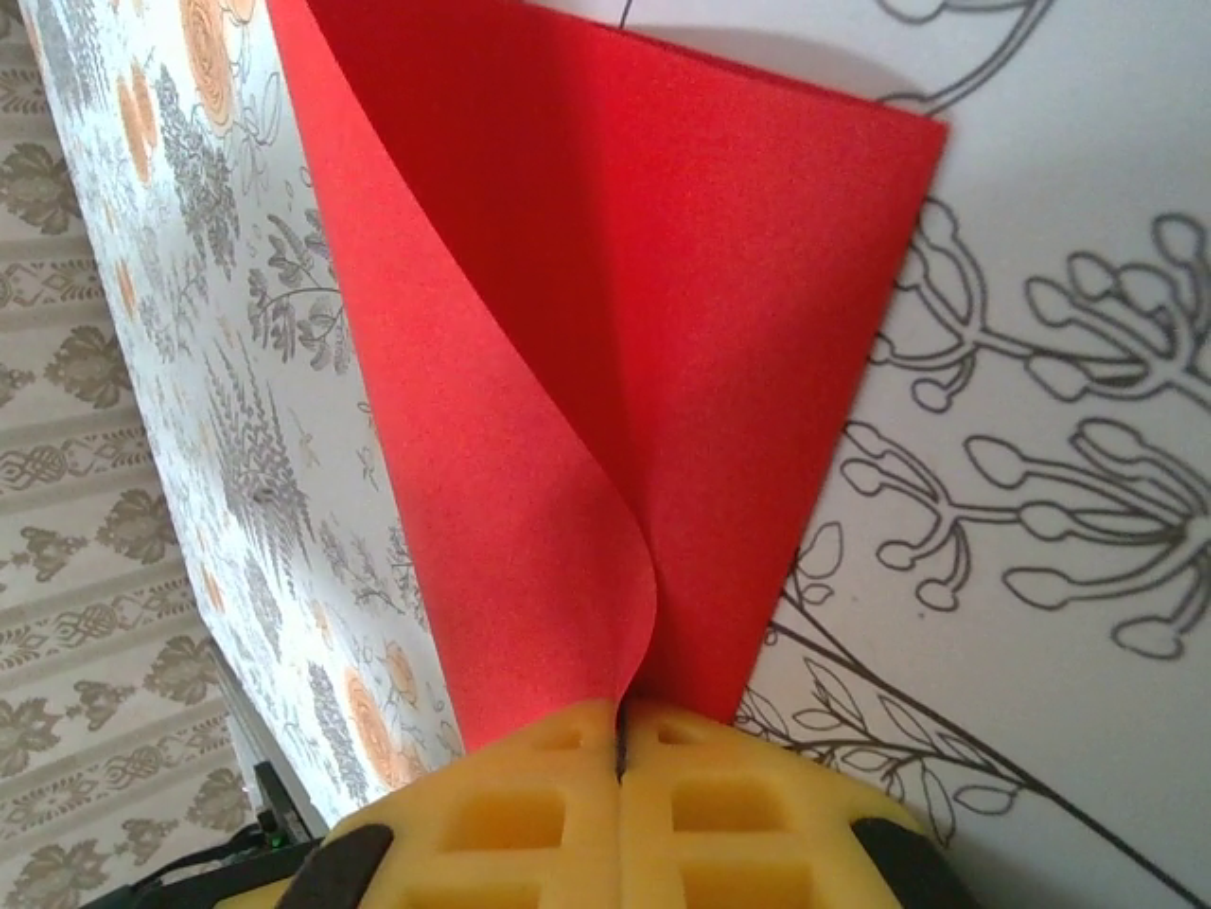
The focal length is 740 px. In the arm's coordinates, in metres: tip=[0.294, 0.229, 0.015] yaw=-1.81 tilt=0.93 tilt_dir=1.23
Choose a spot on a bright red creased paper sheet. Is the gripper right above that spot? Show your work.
Bright red creased paper sheet: at (619, 247)
Spot straight below the gripper: (648, 720)
Offset right in the picture ≈ 0.002 m
Offset up in the picture ≈ 0.060 m
Picture right, in the arm's axes = (cos(yaw), sin(yaw)) = (cos(-1.81), sin(-1.81)) = (-0.237, -0.972)
Picture up, in the arm's axes = (-sin(yaw), cos(yaw)) = (0.972, -0.237)
Move = offset right * picture right + offset up * picture up = 0.002 * (-0.237, -0.972) + 0.060 * (0.972, -0.237) = (0.058, -0.016) m
New position = tip + move = (0.294, 0.229) + (0.058, -0.016) = (0.352, 0.213) m
Distance to move = sqrt(0.058^2 + (-0.016)^2) = 0.060 m
Lined up (within 0.02 m)? 0.060 >= 0.02, so no
